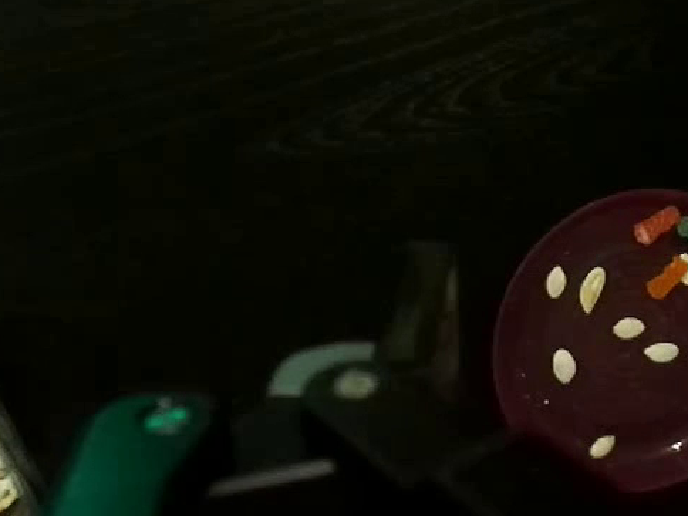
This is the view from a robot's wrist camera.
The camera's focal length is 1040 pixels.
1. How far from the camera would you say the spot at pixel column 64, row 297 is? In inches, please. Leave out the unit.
22.9
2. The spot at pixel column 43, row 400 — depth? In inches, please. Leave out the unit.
23.4
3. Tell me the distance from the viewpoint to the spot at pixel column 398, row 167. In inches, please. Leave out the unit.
22.9
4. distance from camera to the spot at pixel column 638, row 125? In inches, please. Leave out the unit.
23.2
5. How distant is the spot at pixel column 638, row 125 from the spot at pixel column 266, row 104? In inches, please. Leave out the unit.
8.4
